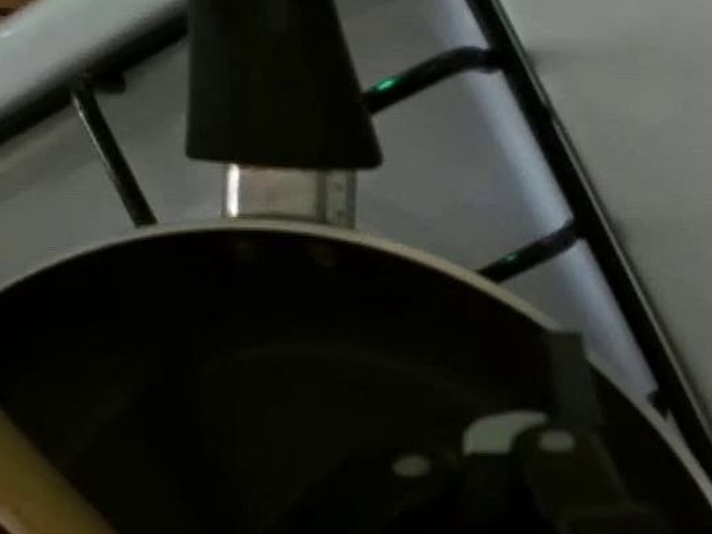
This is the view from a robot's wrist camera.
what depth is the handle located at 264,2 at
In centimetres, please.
Close to 22.7 centimetres.
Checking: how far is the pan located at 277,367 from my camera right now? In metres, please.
Close to 0.276 metres.
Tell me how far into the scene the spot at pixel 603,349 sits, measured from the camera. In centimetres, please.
28.8 centimetres or so.
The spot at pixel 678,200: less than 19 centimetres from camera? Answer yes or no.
no
